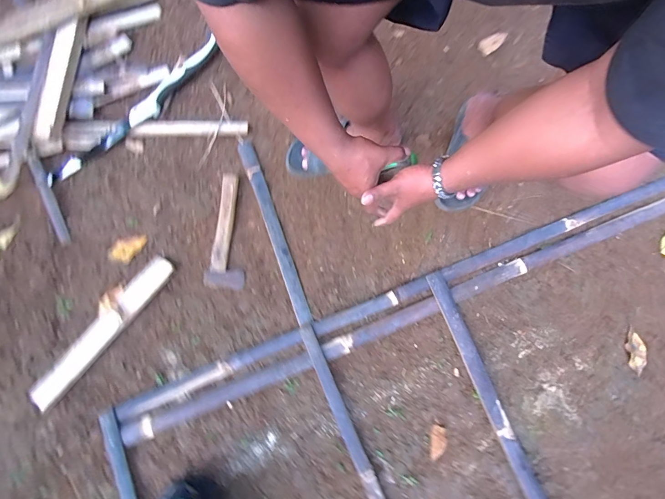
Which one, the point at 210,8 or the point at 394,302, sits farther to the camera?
the point at 394,302

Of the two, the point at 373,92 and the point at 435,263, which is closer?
the point at 373,92

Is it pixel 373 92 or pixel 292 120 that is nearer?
pixel 292 120

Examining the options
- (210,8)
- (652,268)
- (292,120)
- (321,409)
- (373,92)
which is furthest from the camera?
(652,268)

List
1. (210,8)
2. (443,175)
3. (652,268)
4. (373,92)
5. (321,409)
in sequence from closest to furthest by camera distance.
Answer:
(210,8) → (443,175) → (373,92) → (321,409) → (652,268)

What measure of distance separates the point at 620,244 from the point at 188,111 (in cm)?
113.7

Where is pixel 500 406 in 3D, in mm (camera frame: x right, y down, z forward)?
(366, 342, 754)

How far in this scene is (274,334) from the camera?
0.796 meters

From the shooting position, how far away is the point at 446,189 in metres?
0.481

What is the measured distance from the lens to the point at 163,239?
83.6 centimetres

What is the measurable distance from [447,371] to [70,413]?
84.8cm

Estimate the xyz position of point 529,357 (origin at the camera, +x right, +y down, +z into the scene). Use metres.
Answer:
(0.455, 0.248, 0.798)

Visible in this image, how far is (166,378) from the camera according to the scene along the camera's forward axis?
78.7 cm

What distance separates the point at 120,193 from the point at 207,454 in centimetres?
64.6

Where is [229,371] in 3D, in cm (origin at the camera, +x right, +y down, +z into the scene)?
(-22.9, 27.3, 77.1)

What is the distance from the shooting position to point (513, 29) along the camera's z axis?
0.949 m

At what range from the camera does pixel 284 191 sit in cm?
86.6

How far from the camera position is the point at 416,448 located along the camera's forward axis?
0.751m

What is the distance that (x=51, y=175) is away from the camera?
867 millimetres

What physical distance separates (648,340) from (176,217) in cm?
115.8

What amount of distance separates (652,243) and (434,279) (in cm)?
56.5

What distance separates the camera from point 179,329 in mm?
804

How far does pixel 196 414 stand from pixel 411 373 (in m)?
0.487
